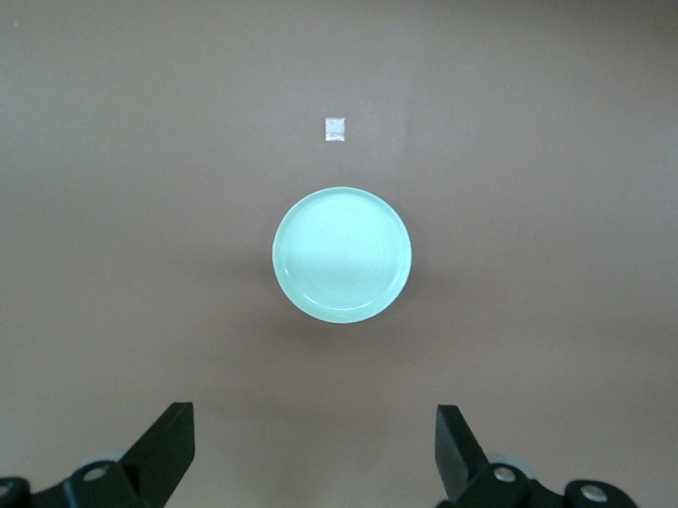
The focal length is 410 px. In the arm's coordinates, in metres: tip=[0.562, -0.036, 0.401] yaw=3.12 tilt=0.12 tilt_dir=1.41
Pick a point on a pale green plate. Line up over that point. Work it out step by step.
Pale green plate: at (342, 248)
Spot straight below the gripper: (339, 244)
Offset right in the image ≈ 0.004 m
Offset up in the image ≈ -0.005 m
Image right, in the arm's axes = (cos(yaw), sin(yaw)) = (cos(3.12), sin(3.12)) = (-1.000, 0.022)
Image up, in the arm's axes = (-sin(yaw), cos(yaw)) = (-0.022, -1.000)
Move = offset right × image right + offset up × image up = 0.004 × (-1.000, 0.022) + (-0.005) × (-0.022, -1.000) = (-0.004, 0.005) m
Goal = tip + move = (0.562, -0.036) + (-0.004, 0.005) = (0.558, -0.031) m
Length of the move = √((-0.004)² + 0.005²) = 0.006 m
Already lined up (within 0.02 m)? 0.006 < 0.02, so yes
